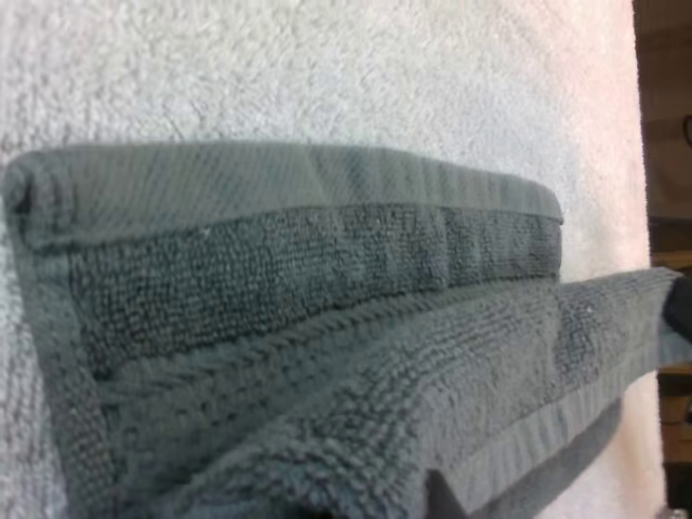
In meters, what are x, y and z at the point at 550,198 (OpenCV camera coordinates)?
(0.076, -0.029, 0.262)

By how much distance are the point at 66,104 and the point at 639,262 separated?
1.448 ft

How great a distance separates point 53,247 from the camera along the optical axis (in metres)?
0.079

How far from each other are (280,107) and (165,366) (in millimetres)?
78

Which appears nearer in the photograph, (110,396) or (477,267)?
(110,396)

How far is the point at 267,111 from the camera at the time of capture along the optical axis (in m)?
0.147

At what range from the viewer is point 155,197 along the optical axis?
9.2cm

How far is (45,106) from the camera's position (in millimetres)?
103

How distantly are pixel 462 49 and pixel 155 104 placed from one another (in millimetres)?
144

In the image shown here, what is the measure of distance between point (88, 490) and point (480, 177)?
0.471 feet

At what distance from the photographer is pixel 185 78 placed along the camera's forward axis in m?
0.128

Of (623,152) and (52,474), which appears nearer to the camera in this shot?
(52,474)

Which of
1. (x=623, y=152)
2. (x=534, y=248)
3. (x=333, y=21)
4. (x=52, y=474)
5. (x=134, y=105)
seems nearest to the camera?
(x=52, y=474)

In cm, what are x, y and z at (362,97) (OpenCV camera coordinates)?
(0.1, -4.7, 17.9)

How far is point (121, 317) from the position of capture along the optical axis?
86mm

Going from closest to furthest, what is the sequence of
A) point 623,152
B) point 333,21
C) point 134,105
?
point 134,105 → point 333,21 → point 623,152

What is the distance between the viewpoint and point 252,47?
0.144 m

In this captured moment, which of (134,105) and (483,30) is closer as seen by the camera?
(134,105)

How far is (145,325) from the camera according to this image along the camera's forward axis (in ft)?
0.292

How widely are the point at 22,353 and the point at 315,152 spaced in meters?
0.063

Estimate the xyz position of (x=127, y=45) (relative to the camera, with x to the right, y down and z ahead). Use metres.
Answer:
(-0.041, -0.040, 0.117)

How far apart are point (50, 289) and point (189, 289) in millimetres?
20

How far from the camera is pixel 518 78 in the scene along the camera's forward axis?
0.281m
